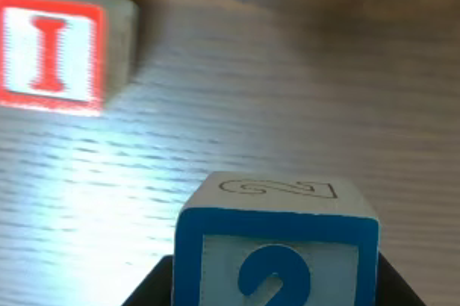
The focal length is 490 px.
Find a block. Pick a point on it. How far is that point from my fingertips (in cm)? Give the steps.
Where the fingertips would meet: at (260, 291), depth ≈ 9.5 cm
Block: at (277, 234), depth ≈ 7.3 cm
Forward = object depth − fingertip depth = 7.3 − 9.5 = -2.2 cm
Right of the fingertips ≈ 0.3 cm
Down from the fingertips ≈ -1.7 cm
Distance = √(forward² + right² + down²) = √((-2.2)² + 0.3² + (-1.7)²) = 2.8 cm
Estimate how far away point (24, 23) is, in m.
0.123
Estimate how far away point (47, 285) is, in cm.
17.8
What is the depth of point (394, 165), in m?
0.166
